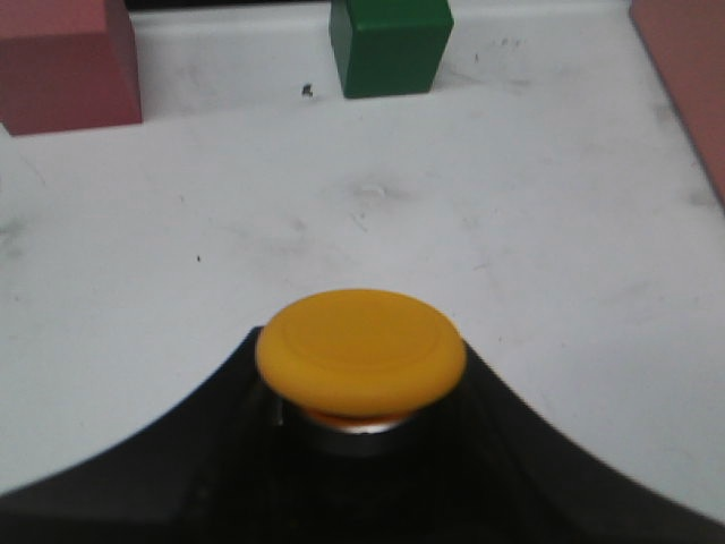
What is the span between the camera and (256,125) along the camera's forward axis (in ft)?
0.94

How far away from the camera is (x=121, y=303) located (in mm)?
242

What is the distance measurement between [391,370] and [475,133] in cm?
22.9

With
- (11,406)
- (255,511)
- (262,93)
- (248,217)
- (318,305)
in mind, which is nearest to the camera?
(255,511)

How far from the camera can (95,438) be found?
0.717ft

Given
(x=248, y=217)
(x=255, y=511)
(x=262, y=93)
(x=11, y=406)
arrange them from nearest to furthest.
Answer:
(x=255, y=511) → (x=11, y=406) → (x=248, y=217) → (x=262, y=93)

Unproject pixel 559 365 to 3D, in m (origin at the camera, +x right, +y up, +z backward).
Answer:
(0.089, -0.054, -0.253)

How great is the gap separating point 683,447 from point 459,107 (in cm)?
19.6

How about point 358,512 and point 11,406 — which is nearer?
point 358,512

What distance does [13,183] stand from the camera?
0.26 m

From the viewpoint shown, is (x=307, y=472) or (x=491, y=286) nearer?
(x=307, y=472)

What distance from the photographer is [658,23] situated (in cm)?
32.6

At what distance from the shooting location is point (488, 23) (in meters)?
0.33

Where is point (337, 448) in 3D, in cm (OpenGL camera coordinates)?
(-0.5, -3.5, -9.7)

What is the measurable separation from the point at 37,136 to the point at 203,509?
26.1cm

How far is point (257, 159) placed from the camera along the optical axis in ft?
0.92

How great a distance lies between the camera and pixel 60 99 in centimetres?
25.0

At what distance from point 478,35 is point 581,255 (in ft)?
0.47

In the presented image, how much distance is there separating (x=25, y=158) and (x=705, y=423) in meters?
0.33

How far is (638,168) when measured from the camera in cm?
30.4

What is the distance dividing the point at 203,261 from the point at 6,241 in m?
0.09

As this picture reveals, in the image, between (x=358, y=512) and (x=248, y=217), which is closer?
(x=358, y=512)

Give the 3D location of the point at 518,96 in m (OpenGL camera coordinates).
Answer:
(0.088, 0.085, -0.315)
